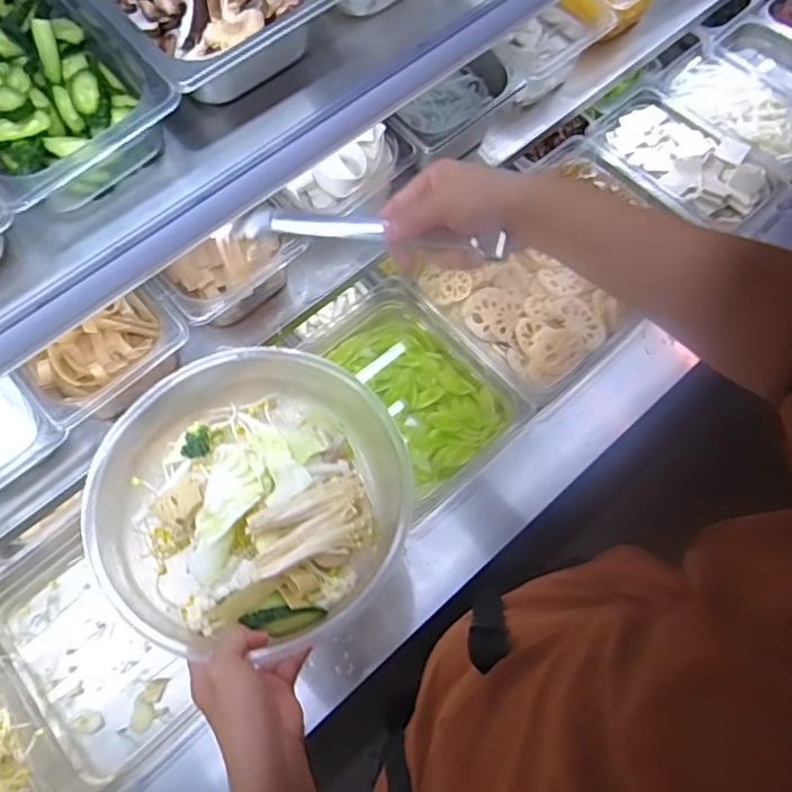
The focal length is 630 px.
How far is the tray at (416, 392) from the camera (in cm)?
98.1
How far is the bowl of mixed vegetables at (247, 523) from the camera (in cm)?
63.5
